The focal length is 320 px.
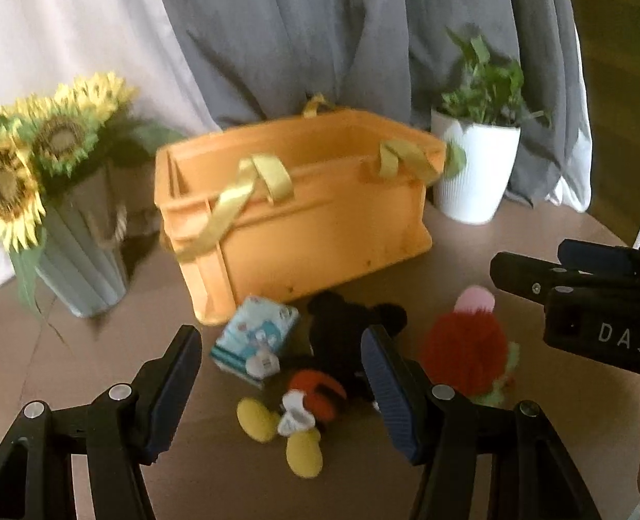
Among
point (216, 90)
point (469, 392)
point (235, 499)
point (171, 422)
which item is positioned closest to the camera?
point (171, 422)

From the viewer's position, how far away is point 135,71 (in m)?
0.298

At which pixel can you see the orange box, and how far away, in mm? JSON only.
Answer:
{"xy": [301, 229], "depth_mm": 291}

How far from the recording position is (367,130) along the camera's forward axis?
40.7 centimetres

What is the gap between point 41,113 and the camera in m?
0.170

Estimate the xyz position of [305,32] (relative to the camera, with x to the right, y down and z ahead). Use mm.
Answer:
(-11, -312, 355)

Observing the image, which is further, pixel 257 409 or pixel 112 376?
pixel 112 376

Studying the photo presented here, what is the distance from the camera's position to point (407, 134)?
1.130ft

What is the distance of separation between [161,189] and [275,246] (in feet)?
0.379

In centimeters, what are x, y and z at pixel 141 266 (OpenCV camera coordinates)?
(-24.5, 1.1, 38.9)

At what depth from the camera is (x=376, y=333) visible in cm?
10.9

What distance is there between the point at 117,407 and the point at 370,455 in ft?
0.664

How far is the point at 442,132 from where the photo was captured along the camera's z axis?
15.24 inches

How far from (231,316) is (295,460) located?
158 mm

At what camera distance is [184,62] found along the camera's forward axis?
0.379 metres

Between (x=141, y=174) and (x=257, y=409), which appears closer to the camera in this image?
(x=257, y=409)

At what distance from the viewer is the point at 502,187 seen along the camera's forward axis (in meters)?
0.415

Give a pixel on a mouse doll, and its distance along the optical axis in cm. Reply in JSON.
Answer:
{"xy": [326, 363], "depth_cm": 22.7}

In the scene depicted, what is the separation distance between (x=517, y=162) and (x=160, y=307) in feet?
2.054
